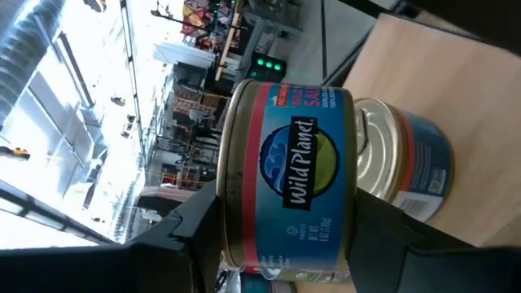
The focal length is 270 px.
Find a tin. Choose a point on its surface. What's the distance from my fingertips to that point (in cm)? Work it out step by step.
Where the fingertips would meet: at (284, 190), depth ~ 10.9 cm
Tin: at (286, 169), depth ~ 8.7 cm
Forward = object depth - fingertip depth = 8.7 - 10.9 = -2.2 cm
Right of the fingertips ~ -0.1 cm
Down from the fingertips ~ -1.0 cm
Distance = sqrt(forward**2 + right**2 + down**2) = sqrt((-2.2)**2 + (-0.1)**2 + (-1.0)**2) = 2.4 cm
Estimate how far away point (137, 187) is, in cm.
439.6
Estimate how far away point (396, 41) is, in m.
0.236
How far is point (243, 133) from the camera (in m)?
0.091
